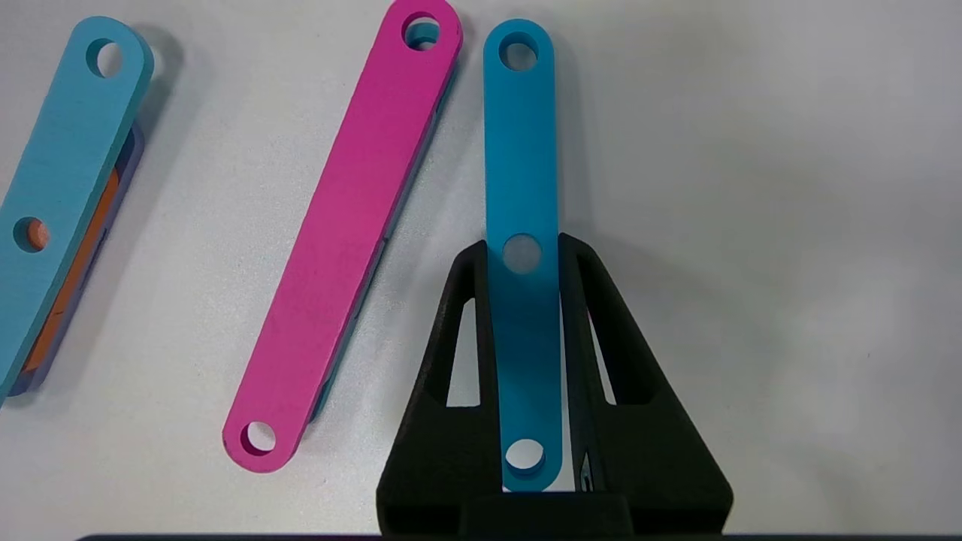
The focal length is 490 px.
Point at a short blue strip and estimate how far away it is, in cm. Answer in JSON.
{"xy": [520, 150], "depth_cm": 12.2}
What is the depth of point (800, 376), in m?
0.133
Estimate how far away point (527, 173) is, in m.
0.122
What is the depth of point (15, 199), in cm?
12.6
